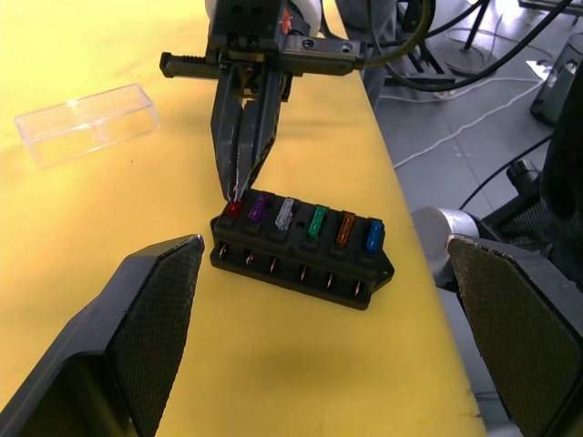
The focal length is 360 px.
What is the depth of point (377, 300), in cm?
20.6
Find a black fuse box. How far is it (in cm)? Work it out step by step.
Position in the image: (319, 268)
Edges: (290, 288), (314, 204)
Span in the image = √((314 − 290)² + (288 − 204)²) = 87 px
Real span ≈ 4.8 cm
Depth = focal length × real span / span in the image = 360 × 4.8 / 87 = 19.9 cm
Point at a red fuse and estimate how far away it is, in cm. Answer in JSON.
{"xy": [349, 218], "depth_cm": 19.6}
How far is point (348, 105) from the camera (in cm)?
33.1
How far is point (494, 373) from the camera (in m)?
0.080
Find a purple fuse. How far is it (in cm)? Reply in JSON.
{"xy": [256, 214], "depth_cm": 19.3}
